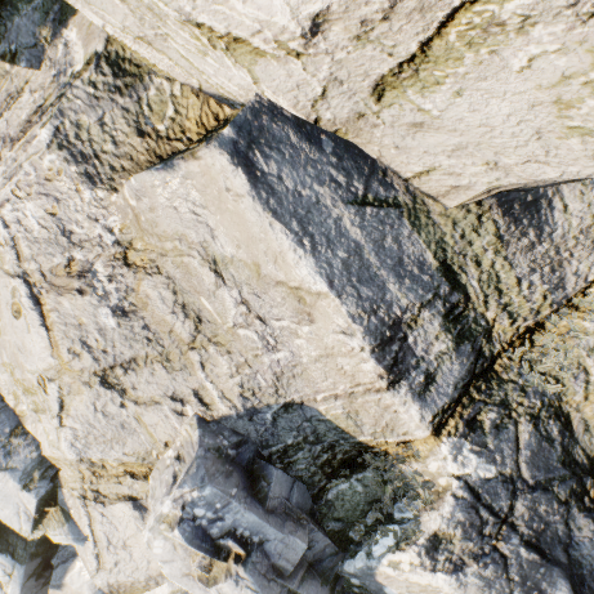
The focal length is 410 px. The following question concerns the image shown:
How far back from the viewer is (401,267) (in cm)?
583

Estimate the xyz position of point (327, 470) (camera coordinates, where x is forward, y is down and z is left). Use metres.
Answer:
(7.49, 3.11, -0.57)

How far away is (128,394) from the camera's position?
306 inches

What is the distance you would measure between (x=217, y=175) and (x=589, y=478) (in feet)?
25.0

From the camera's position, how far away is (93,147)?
258 inches

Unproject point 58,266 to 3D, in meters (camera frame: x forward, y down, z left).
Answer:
(7.30, -0.55, 4.15)

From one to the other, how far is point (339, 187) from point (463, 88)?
193 centimetres

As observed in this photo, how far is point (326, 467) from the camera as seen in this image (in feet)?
24.5

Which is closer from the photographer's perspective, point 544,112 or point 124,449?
point 544,112

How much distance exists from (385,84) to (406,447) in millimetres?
5427

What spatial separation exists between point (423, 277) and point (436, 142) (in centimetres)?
190

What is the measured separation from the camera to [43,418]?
28.4 ft

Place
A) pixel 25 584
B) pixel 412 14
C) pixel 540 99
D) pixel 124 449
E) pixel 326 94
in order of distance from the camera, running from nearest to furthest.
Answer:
pixel 412 14, pixel 540 99, pixel 326 94, pixel 124 449, pixel 25 584

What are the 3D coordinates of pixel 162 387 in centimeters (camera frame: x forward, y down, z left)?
(752, 160, 239)

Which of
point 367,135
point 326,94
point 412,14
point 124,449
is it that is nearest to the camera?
point 412,14

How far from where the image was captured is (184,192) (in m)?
5.89

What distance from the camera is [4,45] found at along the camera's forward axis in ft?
21.2

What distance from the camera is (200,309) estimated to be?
6.92 meters

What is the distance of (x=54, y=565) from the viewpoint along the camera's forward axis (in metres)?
10.5

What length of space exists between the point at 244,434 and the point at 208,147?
16.1ft

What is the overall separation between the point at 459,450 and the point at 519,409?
3.76ft

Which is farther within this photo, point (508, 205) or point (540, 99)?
point (508, 205)

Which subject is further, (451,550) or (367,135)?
(451,550)
